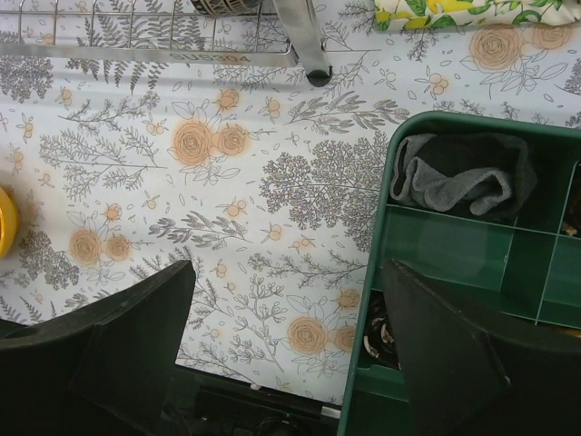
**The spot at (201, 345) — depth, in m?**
The depth is 0.374 metres.

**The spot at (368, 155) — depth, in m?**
The depth is 0.318 metres.

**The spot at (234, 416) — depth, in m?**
The depth is 0.372 metres.

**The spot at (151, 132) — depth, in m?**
The depth is 0.359 metres.

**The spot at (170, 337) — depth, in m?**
The depth is 0.119 metres.

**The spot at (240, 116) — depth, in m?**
The depth is 0.338 metres.

